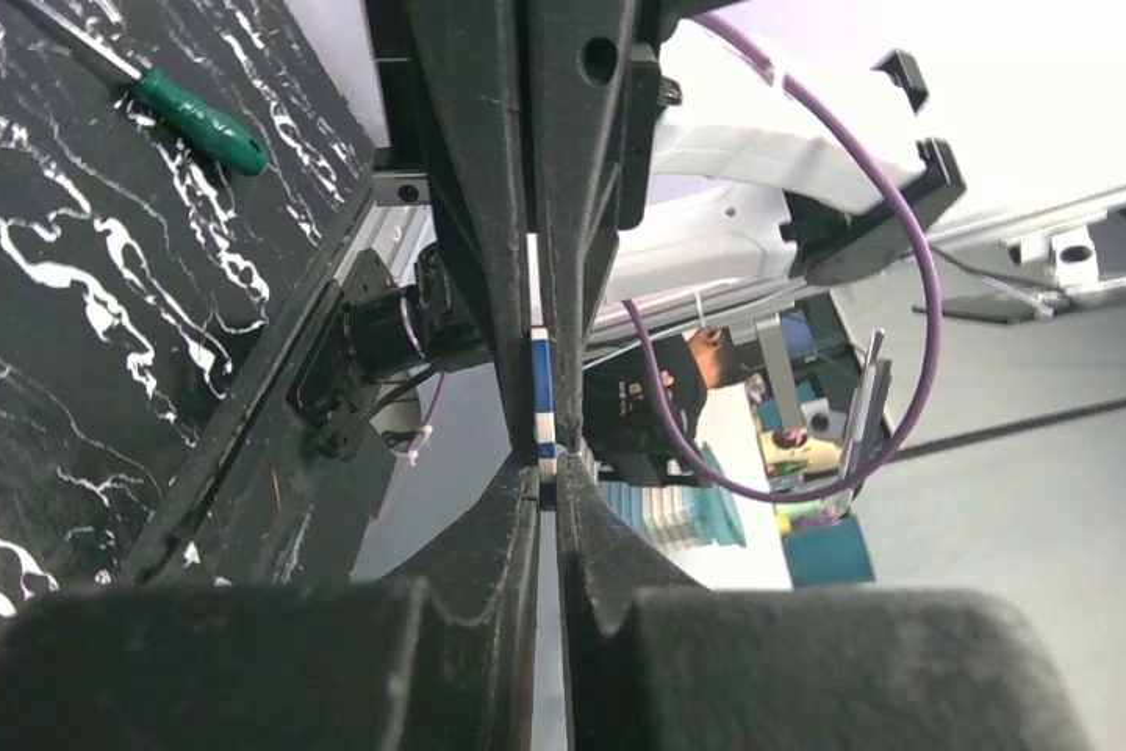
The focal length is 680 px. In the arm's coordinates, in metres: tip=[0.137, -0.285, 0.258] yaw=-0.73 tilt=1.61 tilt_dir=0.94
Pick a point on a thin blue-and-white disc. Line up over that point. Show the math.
Thin blue-and-white disc: pixel (543, 390)
Where the gripper would land: left of the picture
Offset right in the picture ≈ -0.021 m (measured parallel to the ground, though from here the point appears right of the landing spot)
Offset up in the picture ≈ 0.000 m
Picture right, in the arm's axes = (cos(yaw), sin(yaw)) = (cos(-0.73), sin(-0.73)) = (0.745, -0.667)
Picture up, in the arm's axes = (-sin(yaw), cos(yaw)) = (0.667, 0.745)
Move = offset right × picture right + offset up × picture up = -0.021 × (0.745, -0.667) + 0.000 × (0.667, 0.745) = (-0.016, 0.014) m
Goal = tip + move = (0.137, -0.285) + (-0.016, 0.014) = (0.121, -0.271) m
Length of the move = √((-0.016)² + 0.014²) = 0.021 m
Lined up before the move (within 0.02 m)? 0.021 ≥ 0.02, so no
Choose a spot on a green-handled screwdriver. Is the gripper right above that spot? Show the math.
Green-handled screwdriver: pixel (202, 125)
Where the gripper would land: left of the picture
Offset right in the picture ≈ -0.028 m (measured parallel to the ground, though from here the point appears right of the landing spot)
Offset up in the picture ≈ 0.312 m
Picture right, in the arm's axes = (cos(yaw), sin(yaw)) = (cos(-0.73), sin(-0.73)) = (0.745, -0.667)
Picture up, in the arm's axes = (-sin(yaw), cos(yaw)) = (0.667, 0.745)
Move = offset right × picture right + offset up × picture up = -0.028 × (0.745, -0.667) + 0.312 × (0.667, 0.745) = (0.187, 0.251) m
Goal = tip + move = (0.137, -0.285) + (0.187, 0.251) = (0.324, -0.034) m
Length of the move = √(0.187² + 0.251²) = 0.313 m
Lined up (within 0.02 m)? 0.313 ≥ 0.02, so no
